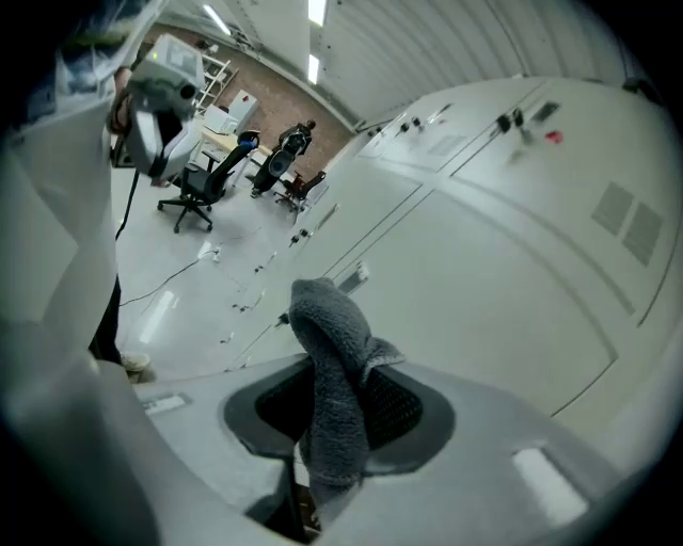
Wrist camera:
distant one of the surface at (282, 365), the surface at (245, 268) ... the surface at (245, 268)
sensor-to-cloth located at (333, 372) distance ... 83 mm
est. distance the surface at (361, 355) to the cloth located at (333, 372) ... 19 mm
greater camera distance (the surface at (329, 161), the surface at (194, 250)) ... the surface at (329, 161)
